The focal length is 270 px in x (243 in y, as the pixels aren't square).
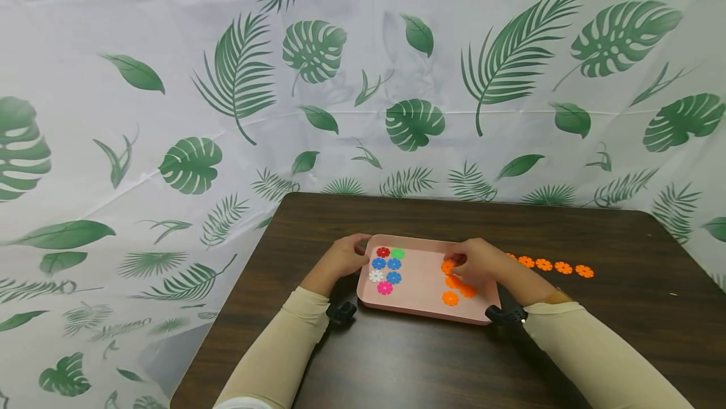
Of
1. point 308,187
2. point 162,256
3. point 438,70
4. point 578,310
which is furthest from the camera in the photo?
point 308,187

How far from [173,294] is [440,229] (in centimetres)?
77.0

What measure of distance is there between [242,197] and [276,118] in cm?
25.3

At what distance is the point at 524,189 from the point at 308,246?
62.8 cm

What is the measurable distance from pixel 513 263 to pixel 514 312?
0.095m

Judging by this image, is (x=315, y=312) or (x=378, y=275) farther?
(x=378, y=275)

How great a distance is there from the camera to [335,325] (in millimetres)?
523

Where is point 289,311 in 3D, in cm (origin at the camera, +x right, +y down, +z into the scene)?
(-11.7, 19.4, 45.0)

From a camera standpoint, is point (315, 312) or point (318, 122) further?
point (318, 122)

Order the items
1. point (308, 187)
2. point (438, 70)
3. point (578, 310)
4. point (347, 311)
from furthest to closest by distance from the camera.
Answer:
point (308, 187), point (438, 70), point (347, 311), point (578, 310)

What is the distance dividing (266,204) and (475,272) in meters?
0.599

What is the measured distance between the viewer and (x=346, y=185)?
2.716 feet

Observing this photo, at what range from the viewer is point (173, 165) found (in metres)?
0.539

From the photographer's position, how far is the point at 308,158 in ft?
2.561

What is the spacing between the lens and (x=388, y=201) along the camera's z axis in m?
0.840

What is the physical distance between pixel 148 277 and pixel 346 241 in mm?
540

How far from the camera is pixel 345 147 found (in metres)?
0.760

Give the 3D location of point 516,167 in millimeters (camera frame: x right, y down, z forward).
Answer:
(422, -113, 731)

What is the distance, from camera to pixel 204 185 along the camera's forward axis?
0.630 metres

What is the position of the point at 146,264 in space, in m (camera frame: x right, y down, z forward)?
(-0.524, 0.161, 0.665)

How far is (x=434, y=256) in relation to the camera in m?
0.651

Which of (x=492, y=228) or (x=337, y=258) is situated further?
(x=492, y=228)

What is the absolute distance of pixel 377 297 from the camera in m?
0.568
